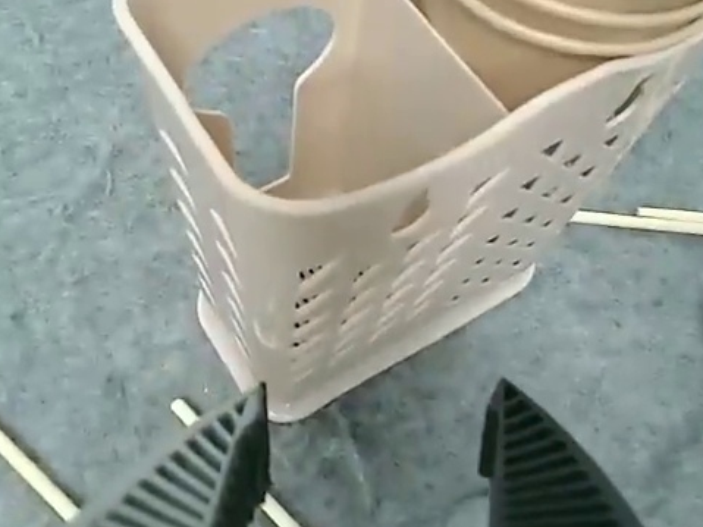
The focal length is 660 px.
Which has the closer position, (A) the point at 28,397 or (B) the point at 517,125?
(B) the point at 517,125

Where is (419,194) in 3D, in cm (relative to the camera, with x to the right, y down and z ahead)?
(1.4, -1.4, 13.9)

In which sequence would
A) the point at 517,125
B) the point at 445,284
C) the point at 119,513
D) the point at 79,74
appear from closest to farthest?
the point at 119,513 < the point at 517,125 < the point at 445,284 < the point at 79,74

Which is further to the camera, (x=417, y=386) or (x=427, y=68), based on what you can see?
(x=417, y=386)

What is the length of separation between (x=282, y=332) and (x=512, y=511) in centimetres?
9.4

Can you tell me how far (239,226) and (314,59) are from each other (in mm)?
221

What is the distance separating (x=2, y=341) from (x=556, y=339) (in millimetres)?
222

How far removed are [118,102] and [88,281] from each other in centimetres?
9.3

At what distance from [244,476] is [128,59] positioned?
27.3 centimetres

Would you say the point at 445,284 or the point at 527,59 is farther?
the point at 445,284

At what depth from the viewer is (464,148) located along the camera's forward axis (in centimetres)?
13.6

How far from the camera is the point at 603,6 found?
138mm

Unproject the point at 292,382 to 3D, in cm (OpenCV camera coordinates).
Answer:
(-2.0, 4.0, 21.9)

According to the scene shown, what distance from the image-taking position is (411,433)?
0.25 metres

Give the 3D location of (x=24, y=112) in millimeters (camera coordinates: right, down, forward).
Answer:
(-151, -70, 308)

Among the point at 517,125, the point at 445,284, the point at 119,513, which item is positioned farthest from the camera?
the point at 445,284

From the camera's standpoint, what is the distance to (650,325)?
278 mm

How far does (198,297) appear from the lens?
26.7 cm

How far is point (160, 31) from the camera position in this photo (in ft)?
0.50

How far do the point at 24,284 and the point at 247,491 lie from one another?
202mm

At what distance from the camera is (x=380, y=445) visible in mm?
248

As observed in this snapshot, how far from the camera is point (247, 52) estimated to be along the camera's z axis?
332 mm

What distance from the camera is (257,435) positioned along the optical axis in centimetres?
11.5
